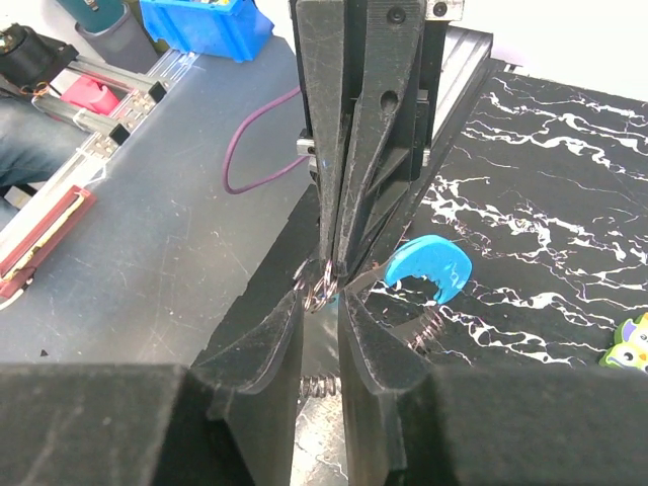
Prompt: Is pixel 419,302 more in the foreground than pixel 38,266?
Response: Yes

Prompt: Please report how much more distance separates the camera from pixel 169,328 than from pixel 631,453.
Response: My estimate is 49.6 cm.

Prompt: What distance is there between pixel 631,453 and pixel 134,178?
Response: They're about 73.8 cm apart.

